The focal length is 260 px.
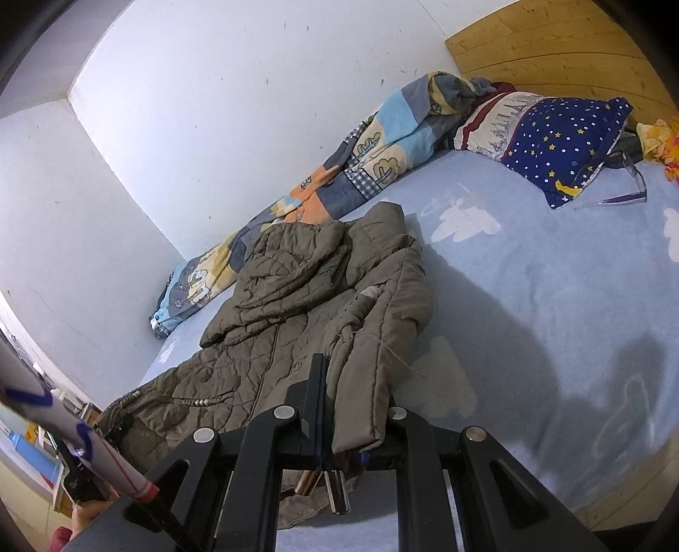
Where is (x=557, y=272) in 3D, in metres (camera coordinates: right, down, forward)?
(0.265, -0.025, 0.227)

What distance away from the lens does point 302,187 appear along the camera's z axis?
92.7 centimetres

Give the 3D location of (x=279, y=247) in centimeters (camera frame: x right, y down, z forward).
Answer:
(-11.8, -9.6, 54.1)

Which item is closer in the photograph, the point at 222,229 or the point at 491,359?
the point at 491,359

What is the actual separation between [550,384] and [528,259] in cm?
17.6

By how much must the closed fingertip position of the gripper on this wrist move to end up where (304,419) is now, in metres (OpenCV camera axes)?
(-0.011, 0.005, -0.051)

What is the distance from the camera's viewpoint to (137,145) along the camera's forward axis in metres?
1.028

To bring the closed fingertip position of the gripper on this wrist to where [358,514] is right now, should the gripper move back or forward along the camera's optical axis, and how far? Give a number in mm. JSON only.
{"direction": "forward", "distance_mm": 45}

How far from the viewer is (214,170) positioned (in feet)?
3.864

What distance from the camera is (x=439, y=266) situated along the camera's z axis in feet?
1.204

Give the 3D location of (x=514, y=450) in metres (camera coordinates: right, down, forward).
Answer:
(0.144, 0.127, 0.144)

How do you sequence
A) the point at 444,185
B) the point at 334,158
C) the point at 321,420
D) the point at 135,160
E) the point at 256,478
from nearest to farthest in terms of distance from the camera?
the point at 256,478, the point at 321,420, the point at 444,185, the point at 334,158, the point at 135,160

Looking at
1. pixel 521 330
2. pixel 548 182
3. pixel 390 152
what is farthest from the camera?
pixel 390 152

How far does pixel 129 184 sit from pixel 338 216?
1.451 meters

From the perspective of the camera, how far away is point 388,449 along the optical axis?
0.066 m

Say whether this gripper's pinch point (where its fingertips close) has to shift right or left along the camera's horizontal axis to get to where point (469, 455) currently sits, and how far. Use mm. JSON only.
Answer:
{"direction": "right", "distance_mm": 36}

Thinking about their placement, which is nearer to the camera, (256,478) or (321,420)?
(256,478)

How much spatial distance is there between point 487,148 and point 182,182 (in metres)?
1.458

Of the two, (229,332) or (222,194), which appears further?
(222,194)

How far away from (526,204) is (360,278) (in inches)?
12.58

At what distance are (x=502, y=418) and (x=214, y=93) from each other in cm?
153.8

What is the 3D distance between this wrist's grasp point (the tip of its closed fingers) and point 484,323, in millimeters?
205

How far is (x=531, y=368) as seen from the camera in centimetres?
18.4

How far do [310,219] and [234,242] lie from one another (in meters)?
0.333

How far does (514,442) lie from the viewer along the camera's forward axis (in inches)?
5.87

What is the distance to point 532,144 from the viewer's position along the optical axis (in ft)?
1.176

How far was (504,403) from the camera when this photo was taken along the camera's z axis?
0.181m
